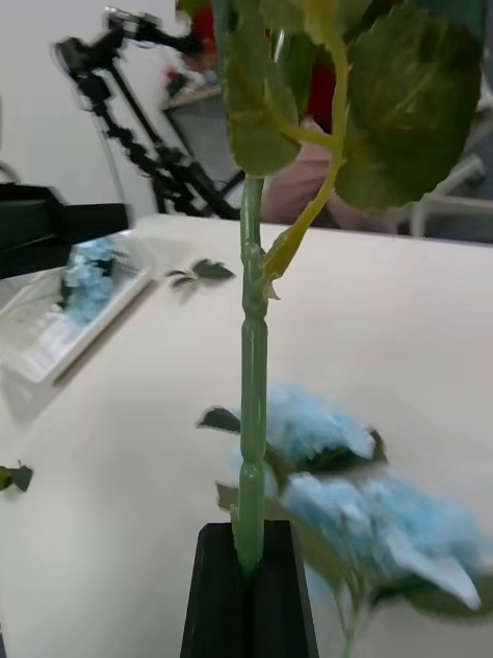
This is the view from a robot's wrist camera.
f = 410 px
For this image, is the surface at (73, 377) less than 60 cm away from the camera?
(1) No
(2) Yes
(1)
Estimate the camera's range to the surface at (100, 452).
(1) 136.5 cm
(2) 91.9 cm
(3) 41.7 cm
(4) 61.9 cm
(4)
How far is the surface at (121, 505) from me, looking through this camera?
(1) 84.0 cm
(2) 133.1 cm
(3) 53.0 cm
(3)
distance the surface at (121, 505) and the surface at (105, 521)
2.7 cm
Would you say the surface at (105, 521) or the surface at (127, 175) is farther from the camera?
(1) the surface at (105, 521)
(2) the surface at (127, 175)
(2)
Guess how far the surface at (174, 264) is from the lens.
(1) 91.0 cm
(2) 46.2 cm
(1)
